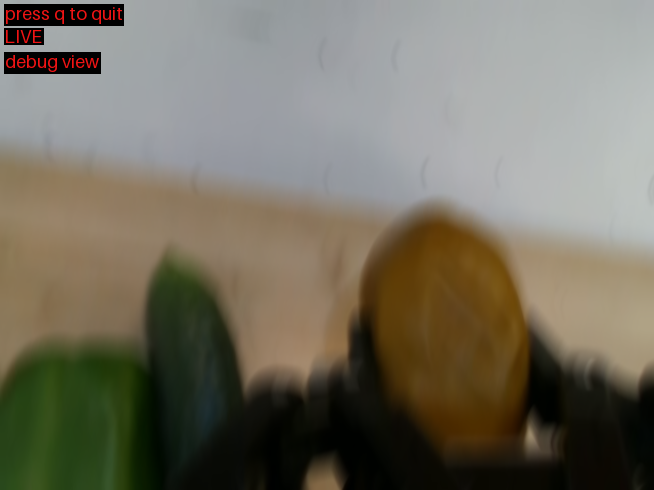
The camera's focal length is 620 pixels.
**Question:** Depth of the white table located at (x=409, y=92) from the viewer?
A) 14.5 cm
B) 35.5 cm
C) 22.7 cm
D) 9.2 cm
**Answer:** B) 35.5 cm

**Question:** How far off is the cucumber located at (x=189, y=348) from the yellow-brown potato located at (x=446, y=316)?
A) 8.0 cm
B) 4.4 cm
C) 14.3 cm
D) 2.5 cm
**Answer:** C) 14.3 cm

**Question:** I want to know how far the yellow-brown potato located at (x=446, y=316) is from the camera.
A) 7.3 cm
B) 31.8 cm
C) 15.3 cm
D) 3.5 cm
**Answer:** C) 15.3 cm

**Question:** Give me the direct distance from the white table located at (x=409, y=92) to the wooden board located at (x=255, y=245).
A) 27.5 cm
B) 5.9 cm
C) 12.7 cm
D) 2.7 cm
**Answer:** C) 12.7 cm

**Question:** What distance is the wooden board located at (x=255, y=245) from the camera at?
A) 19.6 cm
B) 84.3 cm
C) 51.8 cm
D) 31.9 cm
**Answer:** D) 31.9 cm

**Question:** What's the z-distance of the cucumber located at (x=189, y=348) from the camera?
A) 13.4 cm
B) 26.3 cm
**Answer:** B) 26.3 cm

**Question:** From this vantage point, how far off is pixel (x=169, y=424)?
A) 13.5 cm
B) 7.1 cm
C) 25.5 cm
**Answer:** C) 25.5 cm

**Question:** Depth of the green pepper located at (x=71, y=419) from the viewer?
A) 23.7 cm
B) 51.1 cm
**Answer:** A) 23.7 cm

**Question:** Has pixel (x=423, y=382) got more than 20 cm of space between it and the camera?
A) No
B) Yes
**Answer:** A) No

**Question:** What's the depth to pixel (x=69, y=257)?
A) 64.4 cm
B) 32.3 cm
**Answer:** B) 32.3 cm

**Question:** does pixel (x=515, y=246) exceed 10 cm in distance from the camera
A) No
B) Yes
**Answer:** B) Yes

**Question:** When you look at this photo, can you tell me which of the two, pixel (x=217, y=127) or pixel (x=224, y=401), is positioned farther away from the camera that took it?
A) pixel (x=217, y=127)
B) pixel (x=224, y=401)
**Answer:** A) pixel (x=217, y=127)

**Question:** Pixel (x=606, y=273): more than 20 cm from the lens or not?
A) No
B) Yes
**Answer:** B) Yes

